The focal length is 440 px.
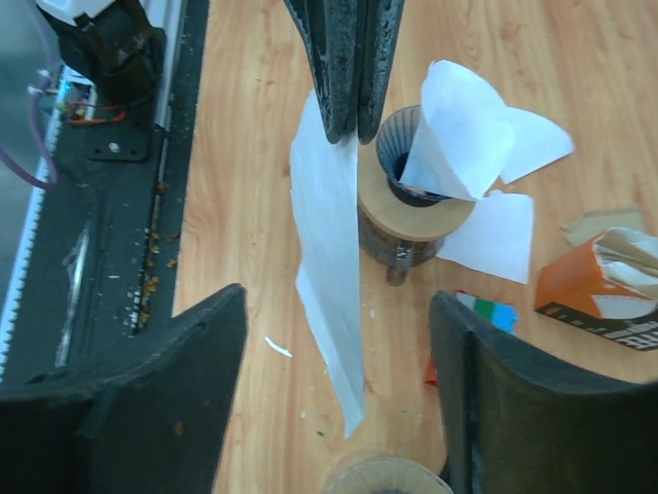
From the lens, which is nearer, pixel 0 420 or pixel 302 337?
pixel 0 420

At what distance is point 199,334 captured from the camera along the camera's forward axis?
0.334 ft

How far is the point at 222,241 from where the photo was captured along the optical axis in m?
0.50

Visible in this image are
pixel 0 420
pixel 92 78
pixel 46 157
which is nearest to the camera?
pixel 0 420

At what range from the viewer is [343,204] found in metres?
0.13

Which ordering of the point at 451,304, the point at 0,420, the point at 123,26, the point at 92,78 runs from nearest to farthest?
the point at 0,420 → the point at 451,304 → the point at 123,26 → the point at 92,78

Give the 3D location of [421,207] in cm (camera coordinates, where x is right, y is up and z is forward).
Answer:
(8.7, 3.7, 40.8)

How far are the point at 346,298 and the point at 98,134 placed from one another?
50.2 centimetres

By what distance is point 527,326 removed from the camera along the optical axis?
484 millimetres

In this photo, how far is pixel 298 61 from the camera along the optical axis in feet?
1.95

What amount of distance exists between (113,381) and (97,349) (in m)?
0.44

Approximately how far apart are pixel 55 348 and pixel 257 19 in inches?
18.95

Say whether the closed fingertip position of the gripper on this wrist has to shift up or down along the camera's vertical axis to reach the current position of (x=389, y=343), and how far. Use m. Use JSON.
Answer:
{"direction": "down", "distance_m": 0.086}

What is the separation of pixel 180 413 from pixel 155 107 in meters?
0.54

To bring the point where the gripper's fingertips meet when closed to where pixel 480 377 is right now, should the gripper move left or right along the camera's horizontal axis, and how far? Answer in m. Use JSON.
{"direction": "right", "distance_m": 0.025}

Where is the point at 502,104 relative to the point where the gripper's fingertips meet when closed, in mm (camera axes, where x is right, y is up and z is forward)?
(141, 135, 207)

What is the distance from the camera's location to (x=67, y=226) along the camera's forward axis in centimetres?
49.6

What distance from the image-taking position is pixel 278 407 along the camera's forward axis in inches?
17.58

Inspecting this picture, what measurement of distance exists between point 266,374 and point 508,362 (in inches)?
15.88

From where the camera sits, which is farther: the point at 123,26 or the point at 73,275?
the point at 73,275

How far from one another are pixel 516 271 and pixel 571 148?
0.20 m

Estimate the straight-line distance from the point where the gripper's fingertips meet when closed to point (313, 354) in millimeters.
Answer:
329

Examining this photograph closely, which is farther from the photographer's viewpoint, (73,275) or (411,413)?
(73,275)

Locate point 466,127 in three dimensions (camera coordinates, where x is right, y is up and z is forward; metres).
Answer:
(0.118, 0.102, 0.369)

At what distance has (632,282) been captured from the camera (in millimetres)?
379

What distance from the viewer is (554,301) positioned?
1.476 ft

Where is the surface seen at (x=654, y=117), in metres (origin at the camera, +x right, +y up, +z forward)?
(0.463, 0.183, 0.594)
